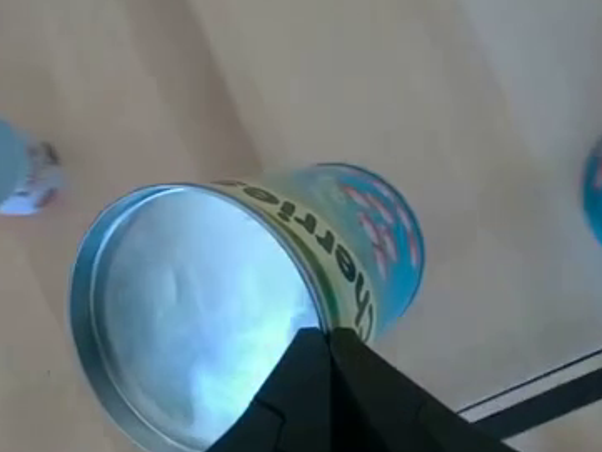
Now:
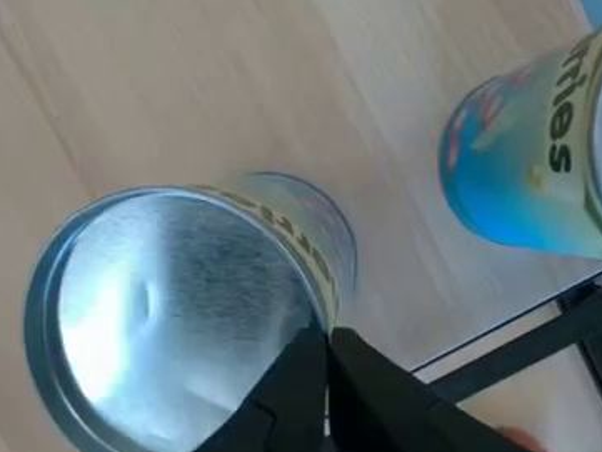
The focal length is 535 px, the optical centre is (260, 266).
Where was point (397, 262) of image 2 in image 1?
[540, 270]
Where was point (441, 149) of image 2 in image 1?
[585, 174]
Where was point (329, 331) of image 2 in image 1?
on the gripper
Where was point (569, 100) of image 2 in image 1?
out of view
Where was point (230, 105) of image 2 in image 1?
[403, 124]
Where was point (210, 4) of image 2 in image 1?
[392, 38]
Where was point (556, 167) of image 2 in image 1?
out of view
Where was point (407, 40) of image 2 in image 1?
[561, 77]
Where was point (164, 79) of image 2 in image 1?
[347, 99]
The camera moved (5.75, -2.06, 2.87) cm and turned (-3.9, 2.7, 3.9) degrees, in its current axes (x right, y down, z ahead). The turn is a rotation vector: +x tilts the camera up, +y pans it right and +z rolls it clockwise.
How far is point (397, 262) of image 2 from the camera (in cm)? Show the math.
Match in image 1: (540, 270)
Lens distortion: small
Without the rotation = (540, 270) rotated by (3.9, -2.7, -3.9) degrees = (508, 216)
Parallax in x = 508 - 397 = 111 px
Pixels from centre = 508 - 260 = 248 px
Depth = (focal length * move right - pixels from centre * move ahead) / parallax = (535 * 5.75 - 248 * 2.87) / 111 = (3076.25 - 711.76) / 111 = 2364.49 / 111 = 21.3 cm
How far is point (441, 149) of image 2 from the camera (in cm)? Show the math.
Match in image 1: (585, 174)
Lens distortion: small
Without the rotation = (585, 174) rotated by (3.9, -2.7, -3.9) degrees = (548, 118)
Parallax in x = 548 - 441 = 107 px
Pixels from centre = 548 - 260 = 288 px
Depth = (focal length * move right - pixels from centre * move ahead) / parallax = (535 * 5.75 - 288 * 2.87) / 107 = (3076.25 - 826.56) / 107 = 2249.69 / 107 = 21.0 cm
